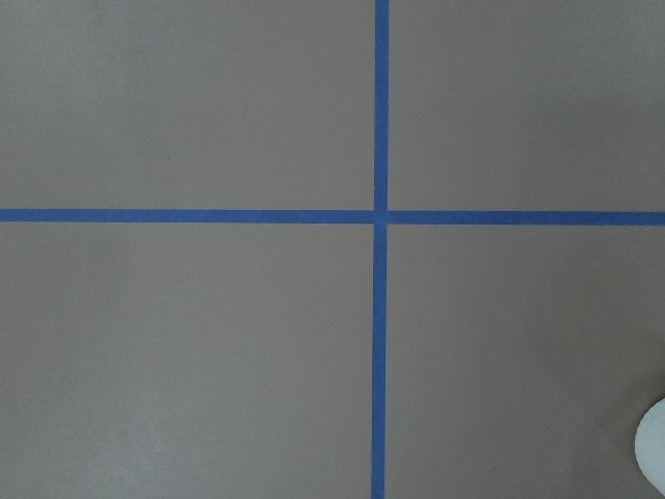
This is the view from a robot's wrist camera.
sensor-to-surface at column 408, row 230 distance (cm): 35
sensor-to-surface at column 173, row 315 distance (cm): 36
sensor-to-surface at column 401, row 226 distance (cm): 35
